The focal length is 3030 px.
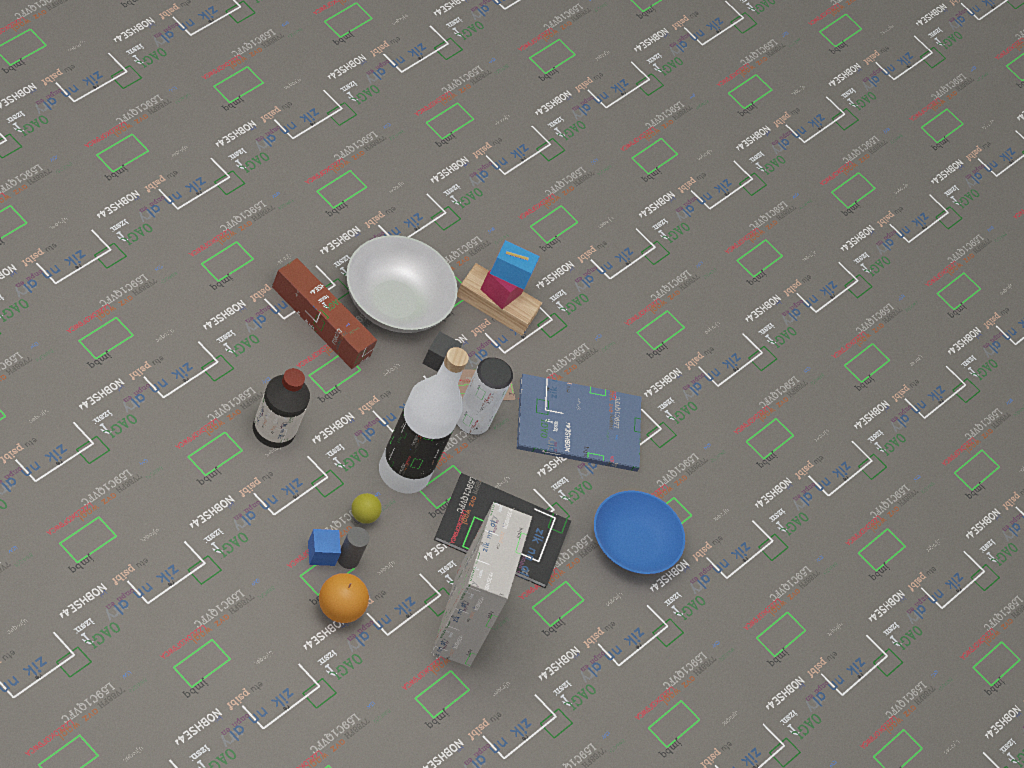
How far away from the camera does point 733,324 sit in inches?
182.60

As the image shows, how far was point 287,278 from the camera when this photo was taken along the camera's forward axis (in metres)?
4.401

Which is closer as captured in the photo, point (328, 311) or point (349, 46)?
point (328, 311)

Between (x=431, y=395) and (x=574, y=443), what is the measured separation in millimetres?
354

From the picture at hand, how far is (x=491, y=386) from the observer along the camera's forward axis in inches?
168.87

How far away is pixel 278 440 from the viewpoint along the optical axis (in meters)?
4.276

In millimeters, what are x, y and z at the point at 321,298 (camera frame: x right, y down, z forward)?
(-277, -124, 4398)

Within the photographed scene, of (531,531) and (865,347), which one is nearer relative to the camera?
(531,531)

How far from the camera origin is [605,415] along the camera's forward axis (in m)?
4.465

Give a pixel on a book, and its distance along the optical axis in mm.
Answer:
(579, 422), 4446 mm

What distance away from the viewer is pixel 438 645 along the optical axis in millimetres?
4160

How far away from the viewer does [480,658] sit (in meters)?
4.197

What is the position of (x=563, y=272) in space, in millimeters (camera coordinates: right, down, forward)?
(78, -169, 4603)

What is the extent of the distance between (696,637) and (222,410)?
29.43 inches

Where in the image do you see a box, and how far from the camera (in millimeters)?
(324, 313), 4385 millimeters

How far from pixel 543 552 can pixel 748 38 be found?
43.30 inches

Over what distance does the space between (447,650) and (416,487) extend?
10.37 inches

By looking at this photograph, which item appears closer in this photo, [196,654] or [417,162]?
[196,654]

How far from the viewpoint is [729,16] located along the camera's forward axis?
16.359 ft
